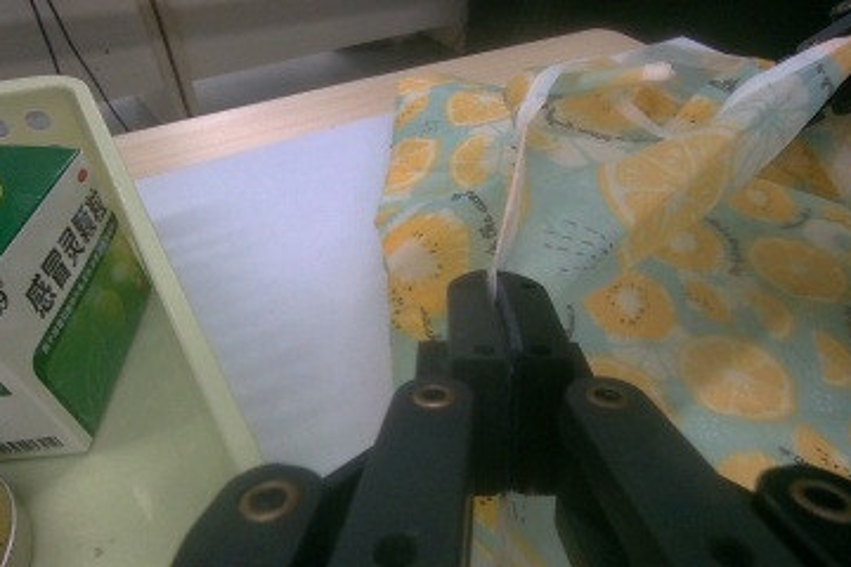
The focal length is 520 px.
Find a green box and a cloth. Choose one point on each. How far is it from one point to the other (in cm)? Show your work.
Green box: pixel (43, 277), depth ≈ 16.8 cm
Cloth: pixel (722, 230), depth ≈ 27.6 cm
Offset in the image plane ≈ 28.4 cm
Depth offset = 27.6 − 16.8 = 10.8 cm
Straight-line distance = √(offset in the image plane² + depth offset²) = √(28.4² + 10.8²) = 30.4 cm
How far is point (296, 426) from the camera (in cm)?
20.4
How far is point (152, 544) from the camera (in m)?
0.17
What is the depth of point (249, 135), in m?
0.39
